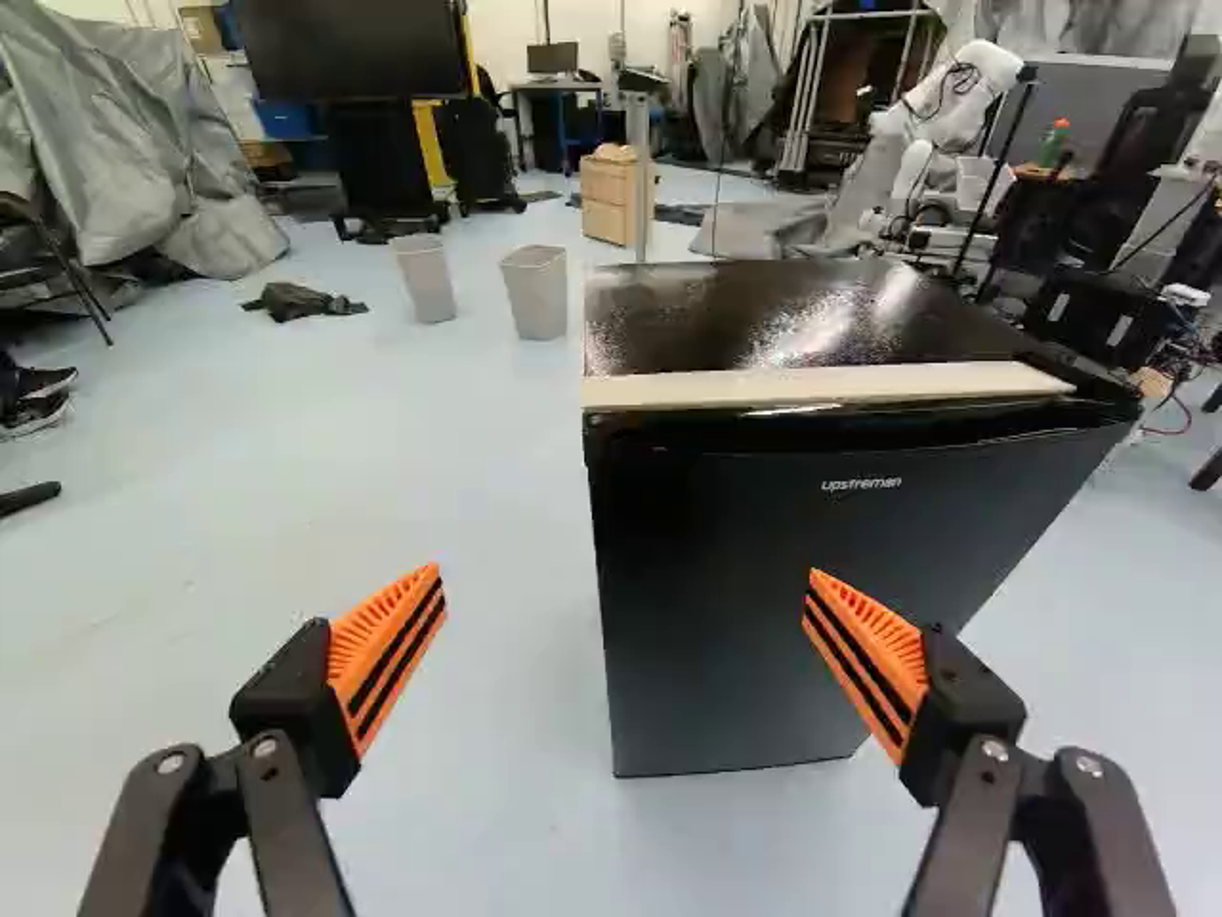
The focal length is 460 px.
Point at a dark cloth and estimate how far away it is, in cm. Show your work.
Pixel: (302, 302)
Edges: (245, 301), (363, 301)
Span in pixels = 363 - 245 = 118 px
Physical span ~ 68.1 cm
Depth = focal length * physical span / span in pixels = 460 * 68.1 / 118 = 265.5 cm
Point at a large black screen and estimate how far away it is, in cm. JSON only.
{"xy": [358, 48], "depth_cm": 281.2}
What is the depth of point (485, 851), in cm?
75.2
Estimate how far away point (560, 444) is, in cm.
162.3
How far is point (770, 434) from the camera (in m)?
0.373
